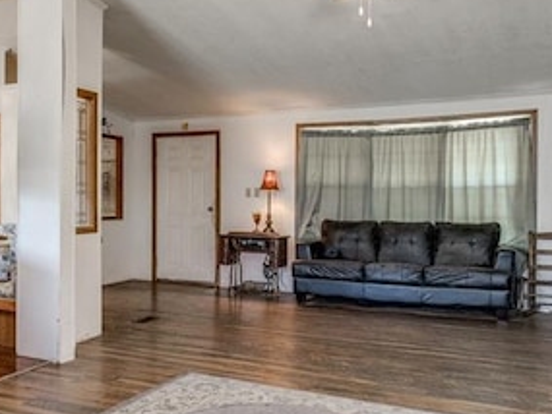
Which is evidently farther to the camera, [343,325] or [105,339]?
[343,325]

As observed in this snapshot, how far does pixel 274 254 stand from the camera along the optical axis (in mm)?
7713

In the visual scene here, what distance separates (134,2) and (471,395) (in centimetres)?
386

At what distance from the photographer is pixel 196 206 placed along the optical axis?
8.55 m

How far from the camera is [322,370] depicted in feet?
14.1

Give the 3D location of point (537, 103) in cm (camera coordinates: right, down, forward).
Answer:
(265, -105, 711)

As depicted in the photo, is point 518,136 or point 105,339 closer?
point 105,339

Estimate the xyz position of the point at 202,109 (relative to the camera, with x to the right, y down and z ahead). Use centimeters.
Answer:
(-95, -122, 807)

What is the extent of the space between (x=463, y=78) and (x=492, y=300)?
2.18 metres

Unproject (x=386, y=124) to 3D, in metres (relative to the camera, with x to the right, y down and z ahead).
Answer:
(1.24, -0.94, 7.71)

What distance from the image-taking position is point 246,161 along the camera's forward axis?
8302mm

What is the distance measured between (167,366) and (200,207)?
4.48 m

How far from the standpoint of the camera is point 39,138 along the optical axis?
427cm

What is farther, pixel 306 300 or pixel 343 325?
pixel 306 300

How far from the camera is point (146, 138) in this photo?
8771 millimetres

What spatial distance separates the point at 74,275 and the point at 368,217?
13.8ft

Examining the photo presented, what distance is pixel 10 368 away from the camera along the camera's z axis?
394 centimetres

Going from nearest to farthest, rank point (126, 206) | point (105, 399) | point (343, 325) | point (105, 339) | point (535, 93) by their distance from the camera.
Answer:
point (105, 399)
point (105, 339)
point (343, 325)
point (535, 93)
point (126, 206)

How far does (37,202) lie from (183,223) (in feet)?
14.3

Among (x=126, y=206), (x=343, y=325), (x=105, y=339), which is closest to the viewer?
(x=105, y=339)

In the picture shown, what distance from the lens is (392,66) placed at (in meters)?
6.45

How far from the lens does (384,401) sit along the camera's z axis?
365cm

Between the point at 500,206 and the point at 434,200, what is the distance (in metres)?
0.68
